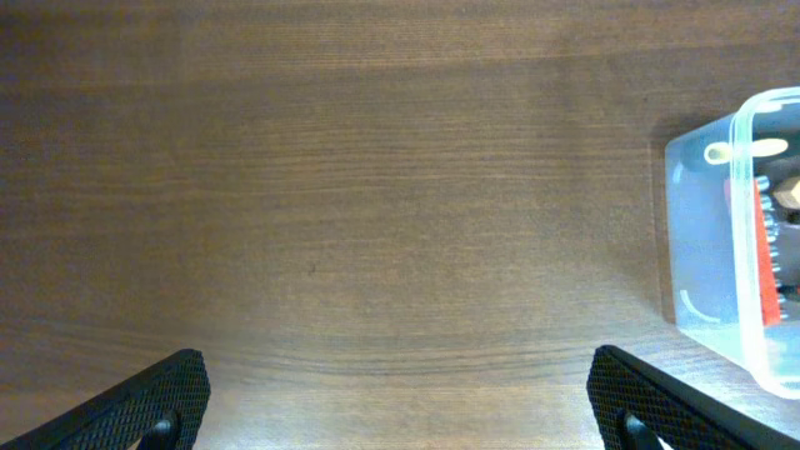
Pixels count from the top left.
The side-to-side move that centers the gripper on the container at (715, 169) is 0.226 meters right.
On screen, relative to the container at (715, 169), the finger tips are lower.
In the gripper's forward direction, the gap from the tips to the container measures 0.207 meters.
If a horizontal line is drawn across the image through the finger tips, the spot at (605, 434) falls below it.
